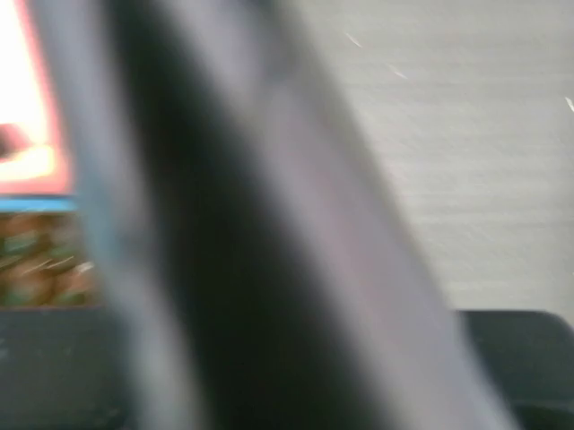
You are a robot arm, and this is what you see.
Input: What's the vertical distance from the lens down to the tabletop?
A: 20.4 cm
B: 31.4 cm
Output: B
